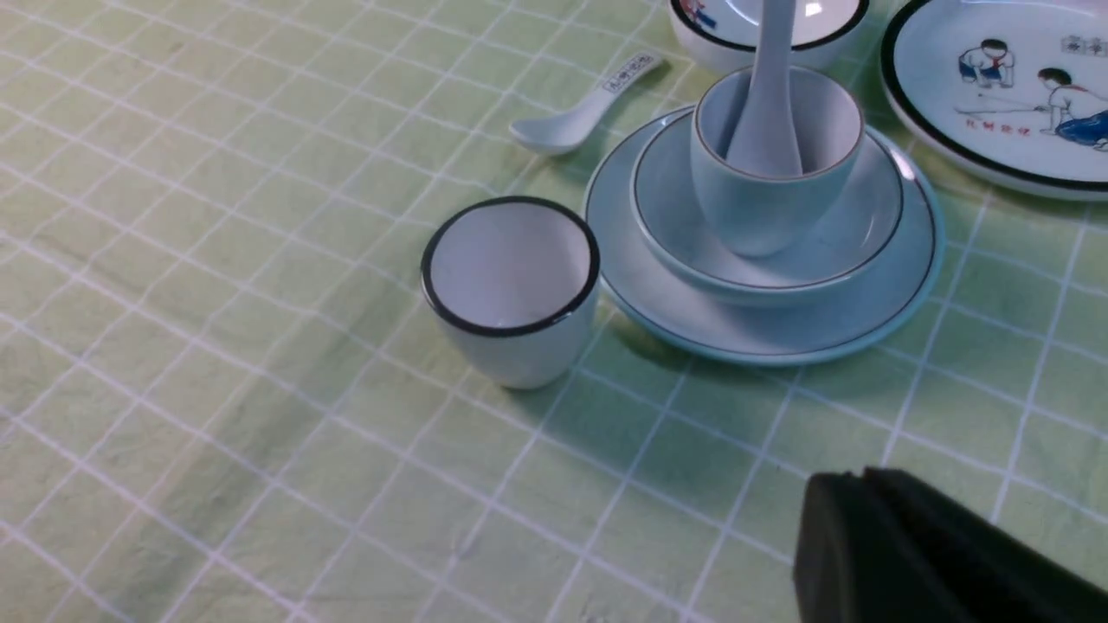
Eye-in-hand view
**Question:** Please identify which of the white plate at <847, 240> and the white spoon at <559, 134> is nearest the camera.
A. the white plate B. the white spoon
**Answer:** A. the white plate

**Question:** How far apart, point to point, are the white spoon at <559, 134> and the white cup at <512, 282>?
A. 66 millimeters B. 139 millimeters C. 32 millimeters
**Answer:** B. 139 millimeters

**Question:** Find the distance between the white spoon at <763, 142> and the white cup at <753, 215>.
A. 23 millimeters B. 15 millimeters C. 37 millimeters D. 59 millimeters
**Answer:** C. 37 millimeters

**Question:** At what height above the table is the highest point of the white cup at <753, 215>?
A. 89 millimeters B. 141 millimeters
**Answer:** A. 89 millimeters

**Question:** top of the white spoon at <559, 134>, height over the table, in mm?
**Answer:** 20 millimeters.

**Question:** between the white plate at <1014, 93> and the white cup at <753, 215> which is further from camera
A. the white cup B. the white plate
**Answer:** B. the white plate

